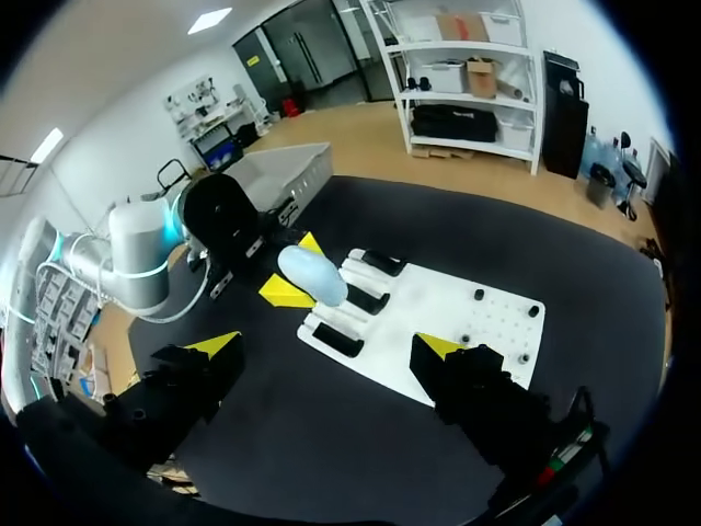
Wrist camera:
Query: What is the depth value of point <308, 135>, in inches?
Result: It's roughly 115.5in from the lens.
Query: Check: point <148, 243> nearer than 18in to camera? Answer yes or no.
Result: Yes.
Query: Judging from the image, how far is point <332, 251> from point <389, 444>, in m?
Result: Looks like 0.292m.
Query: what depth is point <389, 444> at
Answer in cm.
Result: The depth is 18.0cm.
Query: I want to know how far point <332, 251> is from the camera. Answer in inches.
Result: Maybe 14.9in.
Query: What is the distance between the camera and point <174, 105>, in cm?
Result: It's roughly 276.5cm from the lens.
